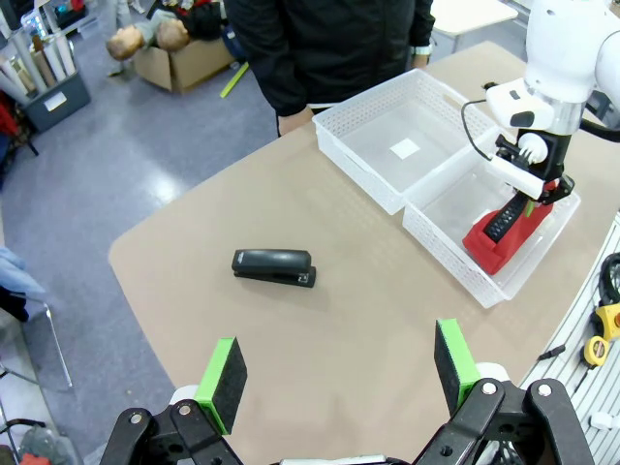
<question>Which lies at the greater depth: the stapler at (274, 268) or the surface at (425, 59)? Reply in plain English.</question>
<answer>The farther one is the surface at (425, 59).</answer>
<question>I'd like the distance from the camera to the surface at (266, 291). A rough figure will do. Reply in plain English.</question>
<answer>The depth is 51 cm.</answer>
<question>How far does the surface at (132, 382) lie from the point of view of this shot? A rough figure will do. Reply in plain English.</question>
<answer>Close to 127 cm.</answer>
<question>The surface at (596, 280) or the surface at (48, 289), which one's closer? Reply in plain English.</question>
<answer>I'd say the surface at (596, 280).</answer>
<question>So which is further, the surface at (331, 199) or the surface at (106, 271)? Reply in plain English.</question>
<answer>It's the surface at (106, 271).</answer>
